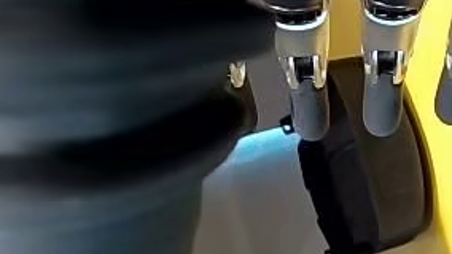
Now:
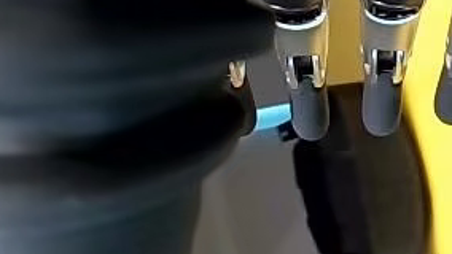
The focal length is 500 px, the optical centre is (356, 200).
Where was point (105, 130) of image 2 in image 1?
on the gripper
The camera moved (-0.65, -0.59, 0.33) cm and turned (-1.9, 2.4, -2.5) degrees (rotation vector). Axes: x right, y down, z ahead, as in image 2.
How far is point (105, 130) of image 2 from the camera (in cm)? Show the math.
In image 1: it moves with the camera, so can't triangulate
Depth ≈ 5.6 cm
